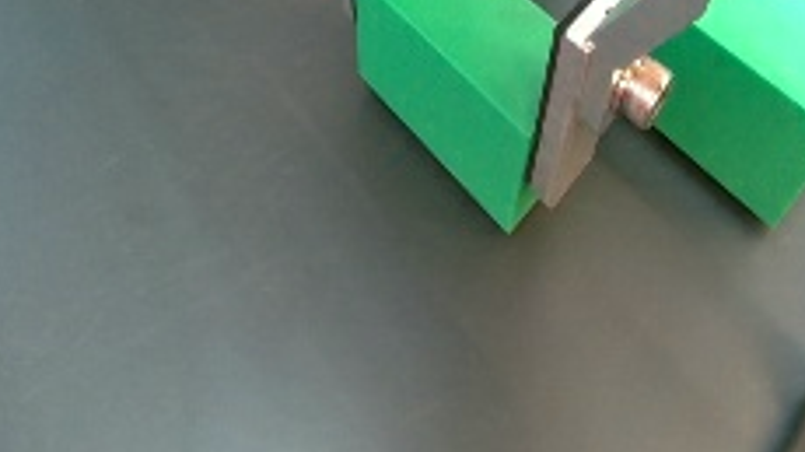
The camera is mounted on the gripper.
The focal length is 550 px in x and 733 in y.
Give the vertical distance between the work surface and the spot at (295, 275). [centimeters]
About 0.0 cm.
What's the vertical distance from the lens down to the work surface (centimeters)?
About 12.7 cm.
